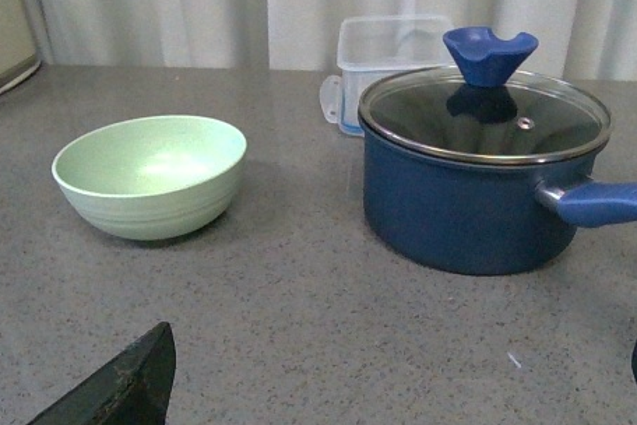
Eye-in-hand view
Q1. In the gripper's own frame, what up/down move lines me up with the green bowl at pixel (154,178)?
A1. Down: 12.9 centimeters

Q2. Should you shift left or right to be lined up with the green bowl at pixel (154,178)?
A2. Left

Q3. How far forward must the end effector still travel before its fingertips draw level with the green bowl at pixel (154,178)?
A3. 32.4 centimeters

